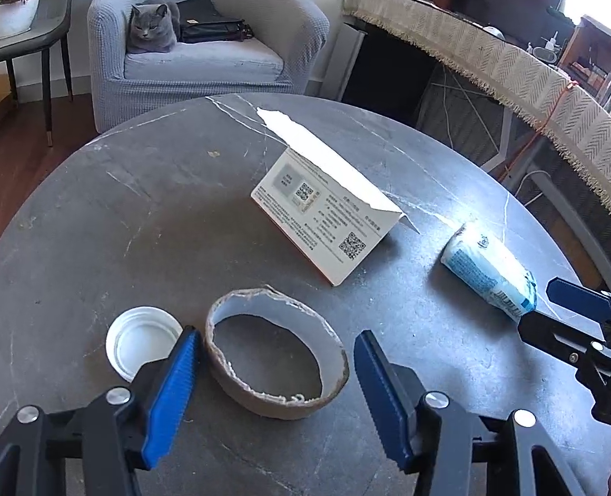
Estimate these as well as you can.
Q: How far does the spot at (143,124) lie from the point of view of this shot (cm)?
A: Maybe 20.8cm.
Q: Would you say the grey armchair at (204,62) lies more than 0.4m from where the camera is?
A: Yes.
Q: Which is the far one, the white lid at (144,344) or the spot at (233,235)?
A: The spot at (233,235) lies farther out.
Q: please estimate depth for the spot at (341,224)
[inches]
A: The spot at (341,224) sits about 6.3in away.
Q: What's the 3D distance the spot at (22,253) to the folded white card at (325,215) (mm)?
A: Approximately 158mm.
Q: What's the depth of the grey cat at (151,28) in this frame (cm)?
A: The grey cat at (151,28) sits about 62.3cm away.
